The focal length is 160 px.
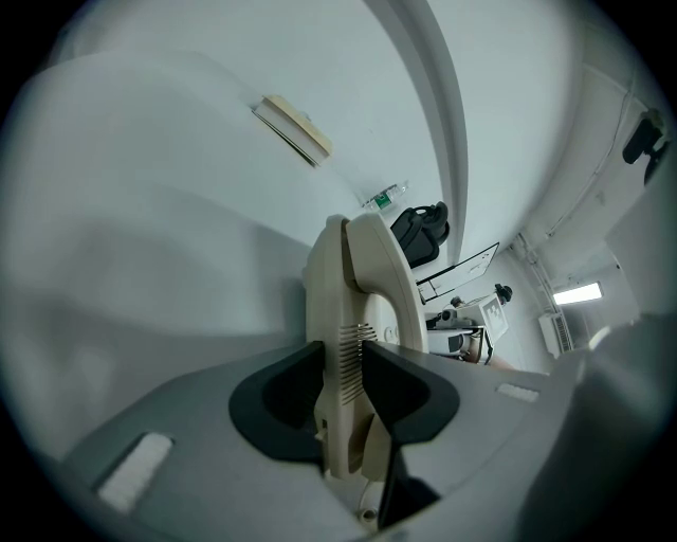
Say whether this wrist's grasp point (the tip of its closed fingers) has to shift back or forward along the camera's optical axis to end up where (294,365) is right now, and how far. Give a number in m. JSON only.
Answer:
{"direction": "back", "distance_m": 0.043}

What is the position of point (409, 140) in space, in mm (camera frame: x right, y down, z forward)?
(417, -775, 765)

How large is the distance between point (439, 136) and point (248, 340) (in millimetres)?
1316

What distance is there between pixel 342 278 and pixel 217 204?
5.77 inches

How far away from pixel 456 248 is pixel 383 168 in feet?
6.709

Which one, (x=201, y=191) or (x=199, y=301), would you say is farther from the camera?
(x=201, y=191)

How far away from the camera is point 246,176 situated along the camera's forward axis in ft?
0.597

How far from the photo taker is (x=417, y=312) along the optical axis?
0.095m

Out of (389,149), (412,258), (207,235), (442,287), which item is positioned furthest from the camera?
(442,287)

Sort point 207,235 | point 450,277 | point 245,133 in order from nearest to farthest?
1. point 207,235
2. point 245,133
3. point 450,277

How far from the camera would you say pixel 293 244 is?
0.694 ft

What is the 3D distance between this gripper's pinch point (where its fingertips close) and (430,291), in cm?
241.0

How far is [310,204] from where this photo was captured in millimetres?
302

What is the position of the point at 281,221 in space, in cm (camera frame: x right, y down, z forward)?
(-8.2, -6.5, 21.0)

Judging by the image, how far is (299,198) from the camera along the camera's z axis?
27.6 centimetres

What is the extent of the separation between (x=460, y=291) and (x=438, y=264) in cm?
90.5

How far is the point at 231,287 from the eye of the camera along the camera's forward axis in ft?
0.384

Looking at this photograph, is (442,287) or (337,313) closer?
(337,313)

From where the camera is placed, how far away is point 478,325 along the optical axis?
198mm

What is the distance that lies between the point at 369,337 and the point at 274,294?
0.329ft

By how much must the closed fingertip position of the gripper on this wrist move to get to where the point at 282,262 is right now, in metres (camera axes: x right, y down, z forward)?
(-0.076, -0.061, 0.071)

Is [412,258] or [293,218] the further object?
[412,258]

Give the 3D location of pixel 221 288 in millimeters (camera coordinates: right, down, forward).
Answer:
(-95, 16, 110)

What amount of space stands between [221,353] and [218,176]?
18.3 centimetres

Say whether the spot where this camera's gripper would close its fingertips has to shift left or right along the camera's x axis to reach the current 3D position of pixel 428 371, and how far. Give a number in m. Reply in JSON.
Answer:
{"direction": "right", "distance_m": 0.029}

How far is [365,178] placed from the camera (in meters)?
0.959

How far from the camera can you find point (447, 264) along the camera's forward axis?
2.754 m
